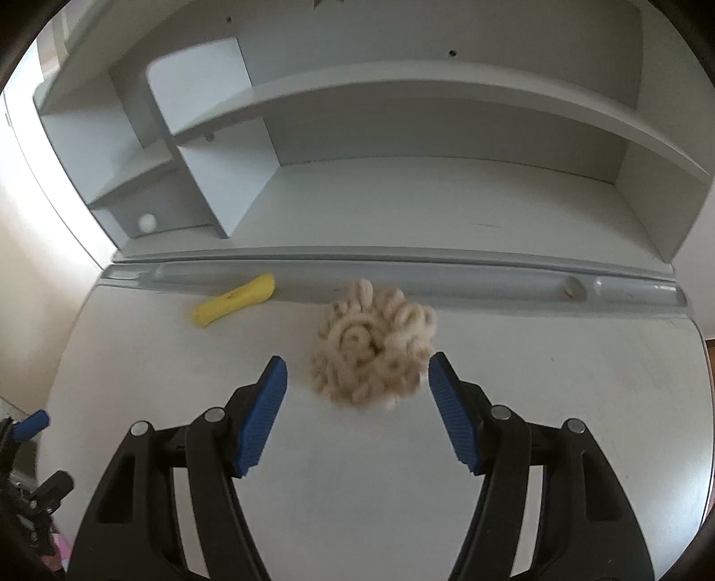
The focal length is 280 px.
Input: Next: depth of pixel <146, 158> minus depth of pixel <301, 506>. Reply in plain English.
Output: by 0.120 m
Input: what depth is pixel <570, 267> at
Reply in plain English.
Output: 0.178 m.
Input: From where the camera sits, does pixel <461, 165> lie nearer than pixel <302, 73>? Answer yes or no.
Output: No
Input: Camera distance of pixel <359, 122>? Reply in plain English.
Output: 0.276 m from the camera.
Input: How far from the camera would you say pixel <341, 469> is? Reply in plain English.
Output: Its depth is about 0.128 m.
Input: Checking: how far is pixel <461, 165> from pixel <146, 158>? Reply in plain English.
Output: Roughly 0.391 m in a straight line.
